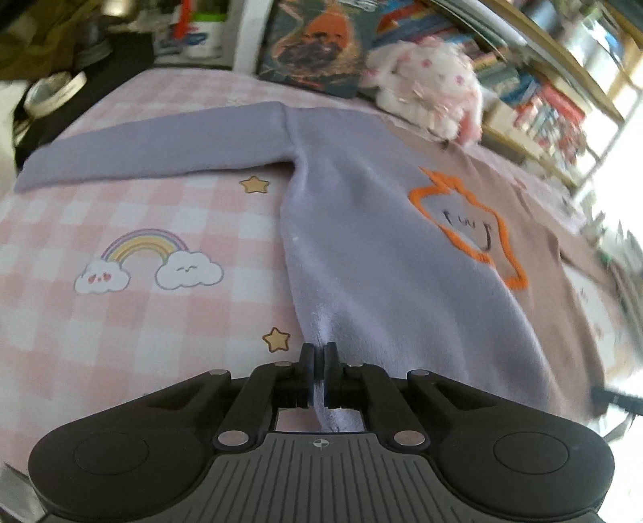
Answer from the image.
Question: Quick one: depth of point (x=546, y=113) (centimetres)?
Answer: About 51.9 cm from the camera.

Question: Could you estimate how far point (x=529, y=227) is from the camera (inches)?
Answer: Around 13.8 in.

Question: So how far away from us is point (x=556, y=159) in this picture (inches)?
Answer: Point (x=556, y=159) sits about 23.6 in away.

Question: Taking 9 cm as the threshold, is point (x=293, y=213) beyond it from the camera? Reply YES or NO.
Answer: YES

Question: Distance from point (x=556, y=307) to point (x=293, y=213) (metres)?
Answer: Looks like 0.305 m.

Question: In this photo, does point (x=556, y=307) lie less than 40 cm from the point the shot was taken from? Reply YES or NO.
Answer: YES

